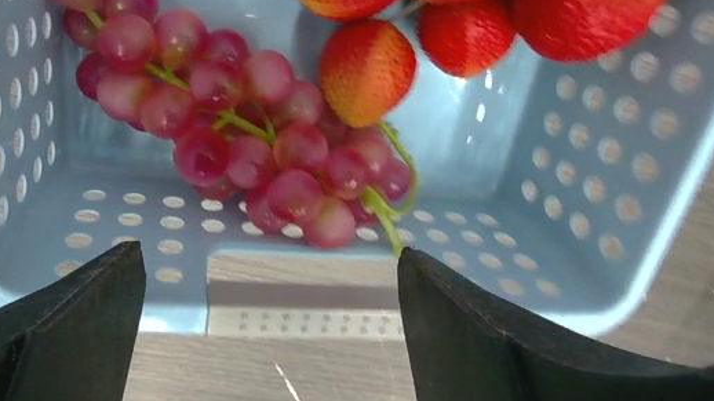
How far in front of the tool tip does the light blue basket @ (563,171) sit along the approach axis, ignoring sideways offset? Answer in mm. 58
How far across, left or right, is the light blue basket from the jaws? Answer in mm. right 112
